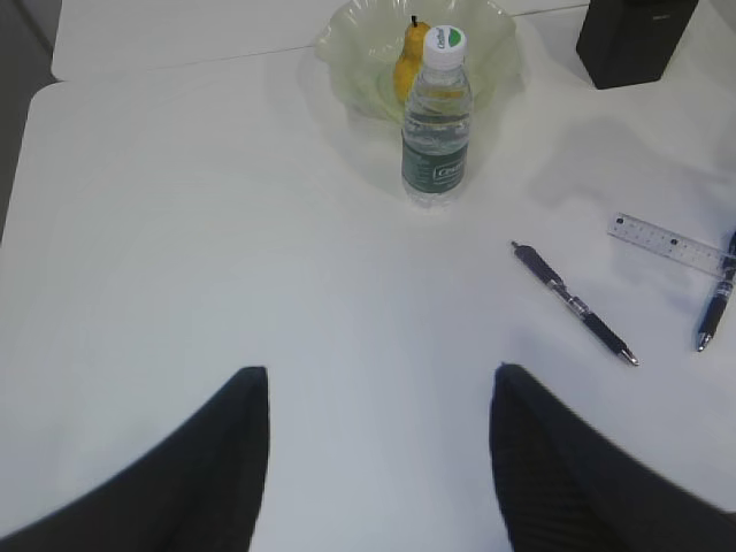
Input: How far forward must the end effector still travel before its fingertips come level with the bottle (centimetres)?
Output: Around 36.3cm forward.
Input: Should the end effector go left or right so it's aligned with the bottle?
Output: Right, that's it.
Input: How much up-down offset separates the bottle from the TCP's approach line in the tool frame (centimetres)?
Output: You need 2.9cm up.
